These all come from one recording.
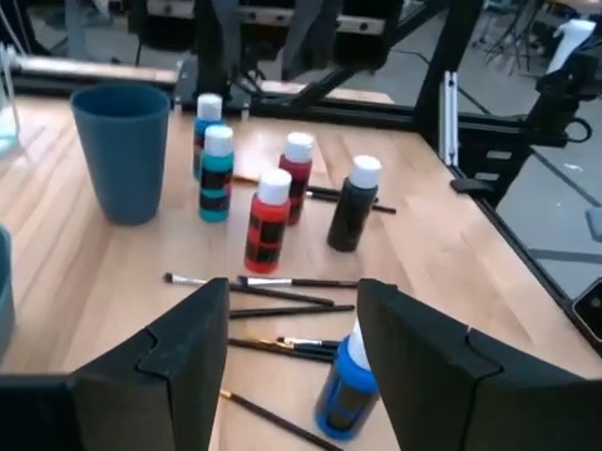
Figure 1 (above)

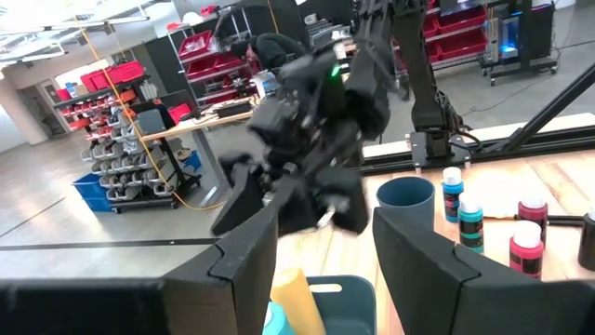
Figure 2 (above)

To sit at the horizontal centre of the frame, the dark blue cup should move left.
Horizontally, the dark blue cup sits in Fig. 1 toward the left.
